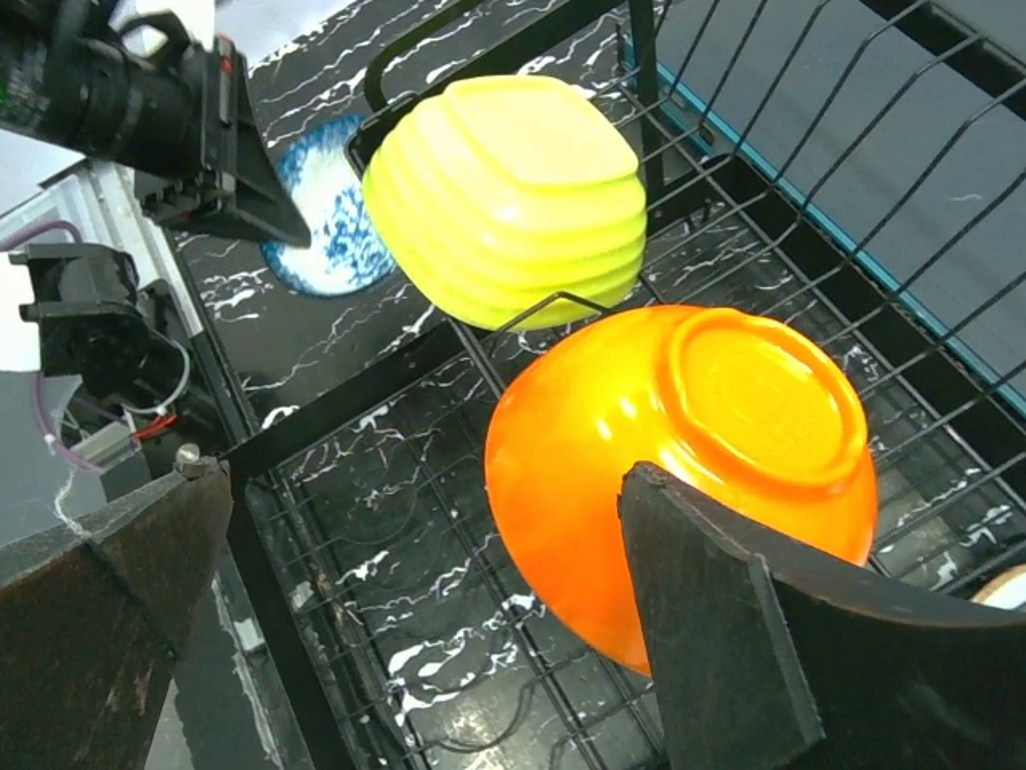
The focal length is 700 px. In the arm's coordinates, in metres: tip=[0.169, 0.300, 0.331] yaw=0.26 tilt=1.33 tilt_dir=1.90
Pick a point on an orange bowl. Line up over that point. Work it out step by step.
Orange bowl: at (688, 389)
Where the gripper would land: (574, 635)
Gap right in the image ~ 0.059 m
Gap up in the image ~ 0.024 m
Image right, in the arm's axes = (cos(yaw), sin(yaw)) = (cos(0.26), sin(0.26)) = (0.966, 0.257)
Image up, in the arm's axes = (-sin(yaw), cos(yaw)) = (-0.257, 0.966)
Move = gap right * image right + gap up * image up = 0.059 * (0.966, 0.257) + 0.024 * (-0.257, 0.966) = (0.051, 0.038) m
Goal = tip + move = (0.169, 0.300) + (0.051, 0.038) = (0.220, 0.338) m
Length of the move = sqrt(0.051**2 + 0.038**2) = 0.064 m
Lined up before the move (within 0.02 m)? 0.064 >= 0.02, so no
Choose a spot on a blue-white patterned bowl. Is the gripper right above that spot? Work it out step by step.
Blue-white patterned bowl: at (334, 268)
Where the gripper would land: (574, 635)
Gap right in the image ~ -0.131 m
Gap up in the image ~ 0.228 m
Image right, in the arm's axes = (cos(yaw), sin(yaw)) = (cos(0.26), sin(0.26)) = (0.966, 0.257)
Image up, in the arm's axes = (-sin(yaw), cos(yaw)) = (-0.257, 0.966)
Move = gap right * image right + gap up * image up = -0.131 * (0.966, 0.257) + 0.228 * (-0.257, 0.966) = (-0.185, 0.187) m
Goal = tip + move = (0.169, 0.300) + (-0.185, 0.187) = (-0.016, 0.487) m
Length of the move = sqrt((-0.185)**2 + 0.187**2) = 0.263 m
Lined up (within 0.02 m)? 0.263 >= 0.02, so no
